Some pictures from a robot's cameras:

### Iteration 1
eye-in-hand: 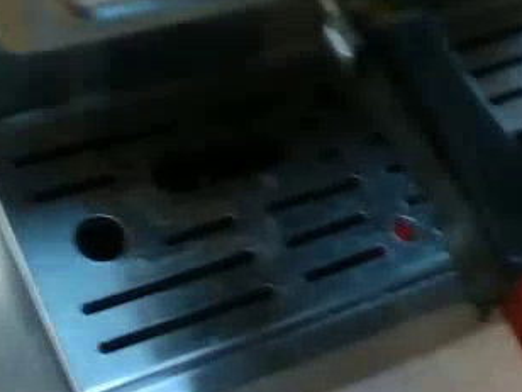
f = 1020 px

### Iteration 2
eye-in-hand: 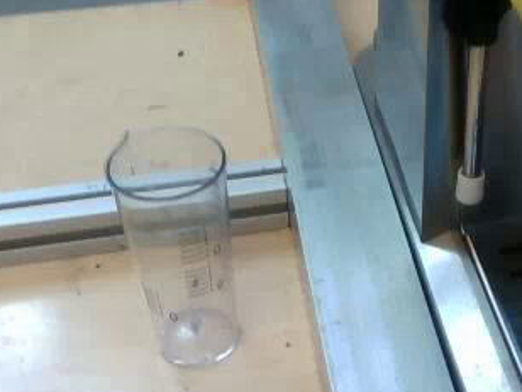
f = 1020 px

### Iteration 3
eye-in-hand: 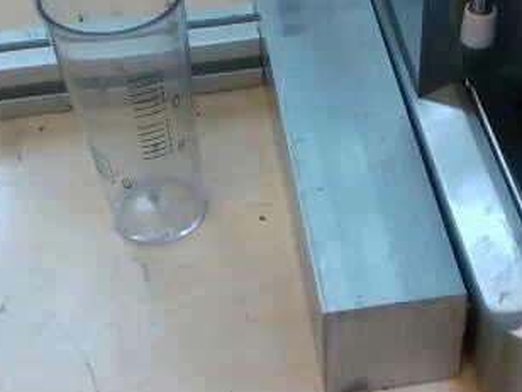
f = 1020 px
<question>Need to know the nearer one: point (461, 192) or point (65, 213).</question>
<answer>point (461, 192)</answer>
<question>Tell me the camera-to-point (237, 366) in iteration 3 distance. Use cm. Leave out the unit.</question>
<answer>39.4</answer>
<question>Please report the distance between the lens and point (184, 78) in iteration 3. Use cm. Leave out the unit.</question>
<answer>39.0</answer>
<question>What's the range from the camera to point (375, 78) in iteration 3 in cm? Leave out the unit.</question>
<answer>42.8</answer>
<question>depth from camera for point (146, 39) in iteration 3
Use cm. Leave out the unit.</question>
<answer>36.4</answer>
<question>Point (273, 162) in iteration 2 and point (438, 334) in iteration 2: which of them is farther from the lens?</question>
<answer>point (273, 162) in iteration 2</answer>
